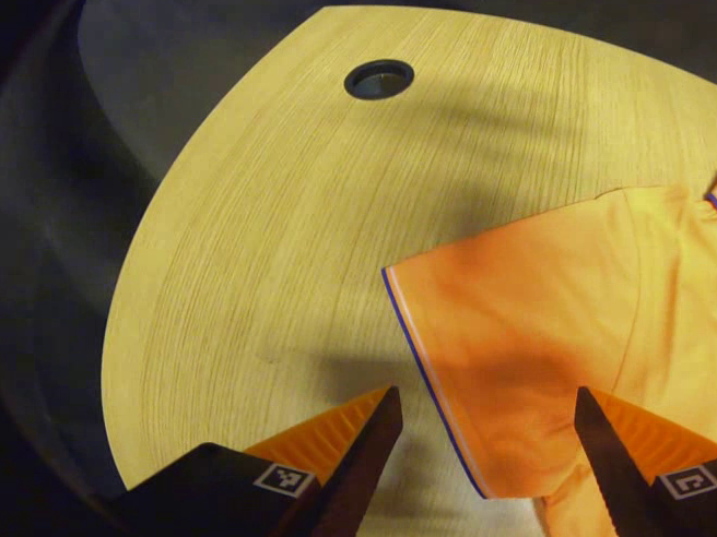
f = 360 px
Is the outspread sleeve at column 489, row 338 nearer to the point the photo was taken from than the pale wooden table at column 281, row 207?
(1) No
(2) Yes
2
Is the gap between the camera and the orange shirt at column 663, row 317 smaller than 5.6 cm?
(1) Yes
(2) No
2
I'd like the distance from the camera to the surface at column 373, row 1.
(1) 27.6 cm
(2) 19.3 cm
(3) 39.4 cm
1
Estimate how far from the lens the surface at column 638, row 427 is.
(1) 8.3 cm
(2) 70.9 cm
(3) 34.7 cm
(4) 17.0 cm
1
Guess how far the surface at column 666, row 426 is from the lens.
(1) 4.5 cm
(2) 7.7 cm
2
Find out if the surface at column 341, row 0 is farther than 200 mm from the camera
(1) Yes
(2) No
1
